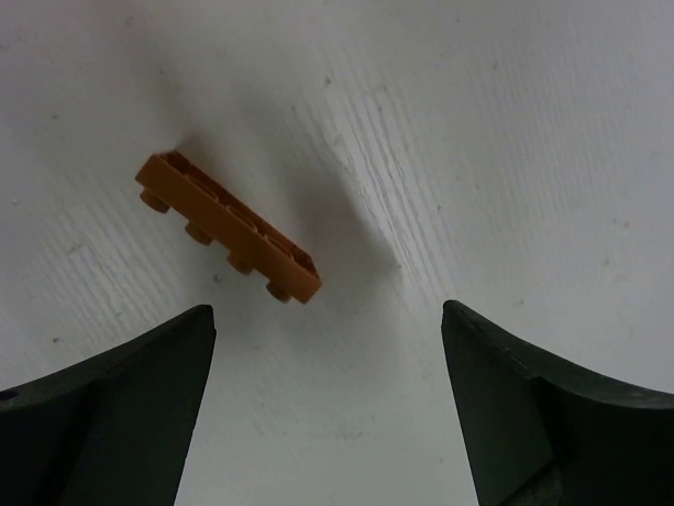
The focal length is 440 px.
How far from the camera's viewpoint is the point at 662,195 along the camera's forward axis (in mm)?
188

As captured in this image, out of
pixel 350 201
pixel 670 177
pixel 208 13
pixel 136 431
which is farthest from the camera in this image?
pixel 670 177

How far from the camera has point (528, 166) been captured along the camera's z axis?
0.174m

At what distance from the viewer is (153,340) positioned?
109 millimetres

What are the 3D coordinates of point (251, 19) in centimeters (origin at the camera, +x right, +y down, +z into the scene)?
(-2.8, -7.7, 14.4)

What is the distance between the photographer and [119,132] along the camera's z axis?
0.146m

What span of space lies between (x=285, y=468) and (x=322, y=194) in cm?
12.4

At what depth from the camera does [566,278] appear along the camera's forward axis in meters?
0.192

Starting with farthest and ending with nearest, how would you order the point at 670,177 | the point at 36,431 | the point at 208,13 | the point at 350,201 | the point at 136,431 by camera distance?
the point at 670,177 → the point at 350,201 → the point at 208,13 → the point at 136,431 → the point at 36,431

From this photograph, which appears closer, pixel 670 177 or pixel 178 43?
pixel 178 43

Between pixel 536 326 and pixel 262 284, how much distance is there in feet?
0.409

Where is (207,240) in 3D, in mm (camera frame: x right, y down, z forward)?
(-41, -4, 138)

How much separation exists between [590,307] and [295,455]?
152mm

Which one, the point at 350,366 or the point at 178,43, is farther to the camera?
the point at 350,366

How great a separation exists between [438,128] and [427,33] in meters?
0.033

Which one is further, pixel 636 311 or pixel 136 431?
pixel 636 311

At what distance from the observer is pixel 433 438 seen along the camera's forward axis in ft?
0.668

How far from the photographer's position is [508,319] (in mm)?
192

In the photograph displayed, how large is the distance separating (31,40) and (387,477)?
222 mm

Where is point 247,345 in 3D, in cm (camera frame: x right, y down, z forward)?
(-3.6, 3.7, 17.5)

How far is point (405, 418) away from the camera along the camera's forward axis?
19.7 centimetres

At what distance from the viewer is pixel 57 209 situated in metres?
0.150

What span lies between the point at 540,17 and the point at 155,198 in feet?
0.495
